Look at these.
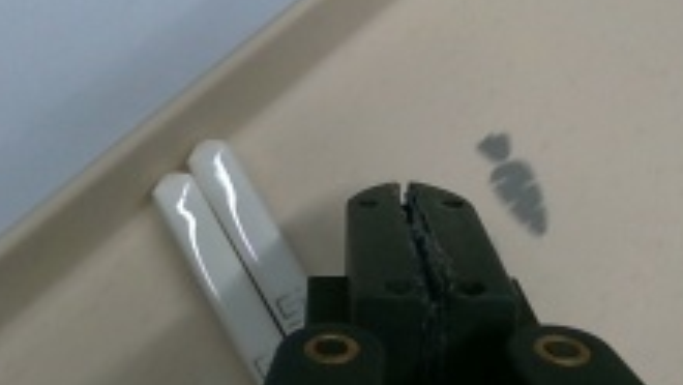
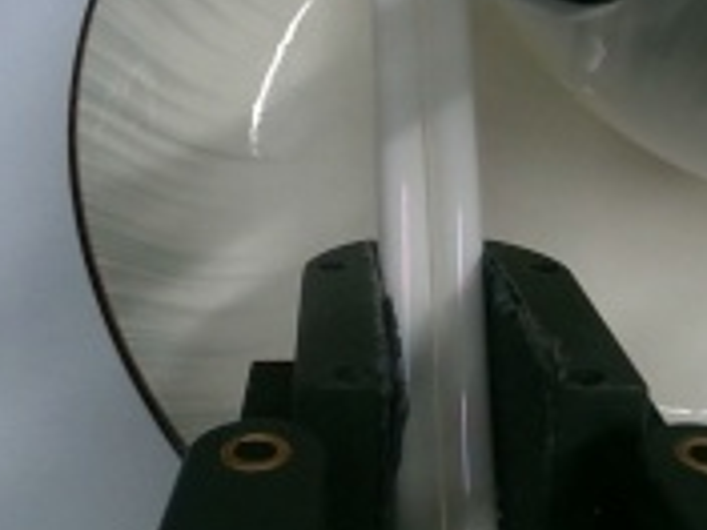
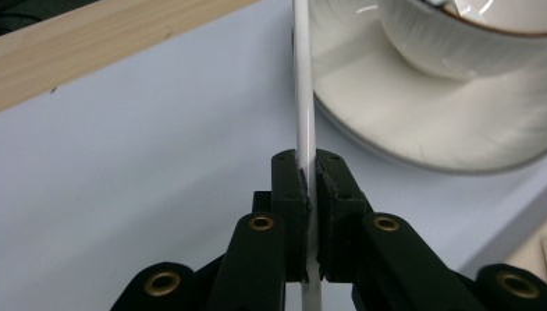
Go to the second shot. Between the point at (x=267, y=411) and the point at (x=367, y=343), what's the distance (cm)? 1.2 cm.
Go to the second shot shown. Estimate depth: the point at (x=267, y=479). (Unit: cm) 6.6 cm.
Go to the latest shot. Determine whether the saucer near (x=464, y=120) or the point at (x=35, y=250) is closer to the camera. The point at (x=35, y=250).
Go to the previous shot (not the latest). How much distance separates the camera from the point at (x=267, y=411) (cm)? 8.2 cm.
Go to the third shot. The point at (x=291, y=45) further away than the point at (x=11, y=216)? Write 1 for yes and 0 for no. 1
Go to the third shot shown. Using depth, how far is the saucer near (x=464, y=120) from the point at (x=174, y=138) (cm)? 19.1 cm.
